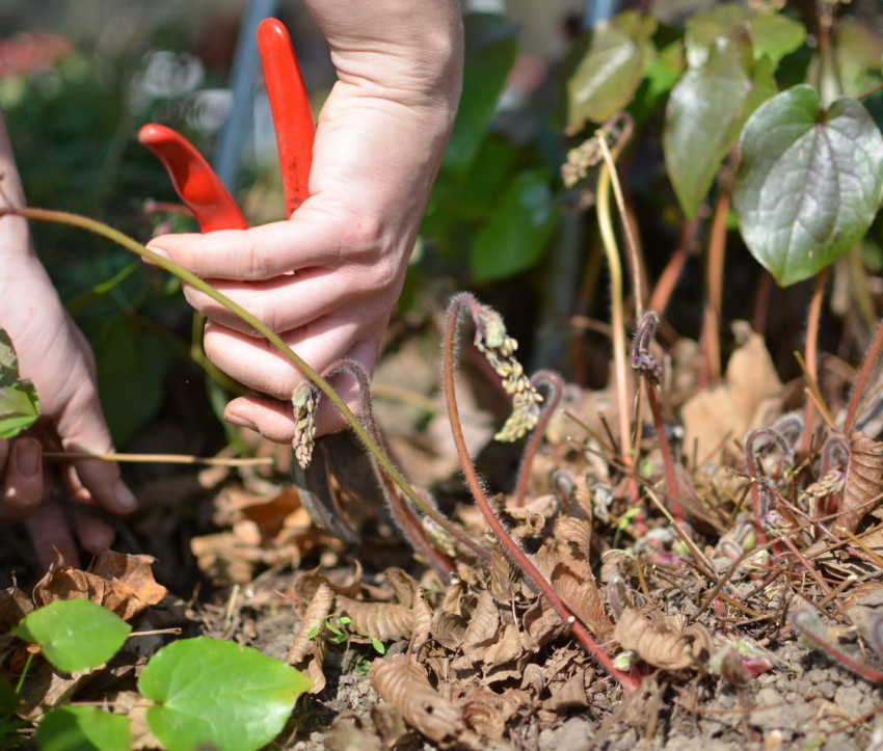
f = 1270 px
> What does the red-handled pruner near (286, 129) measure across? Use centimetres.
6 centimetres
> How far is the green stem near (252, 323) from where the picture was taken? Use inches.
16 inches
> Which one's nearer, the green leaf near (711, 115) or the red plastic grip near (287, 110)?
The red plastic grip
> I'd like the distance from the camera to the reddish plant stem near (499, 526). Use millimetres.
435 millimetres
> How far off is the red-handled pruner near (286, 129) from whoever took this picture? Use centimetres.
45 centimetres
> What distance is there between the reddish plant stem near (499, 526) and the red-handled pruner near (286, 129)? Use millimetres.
159 millimetres
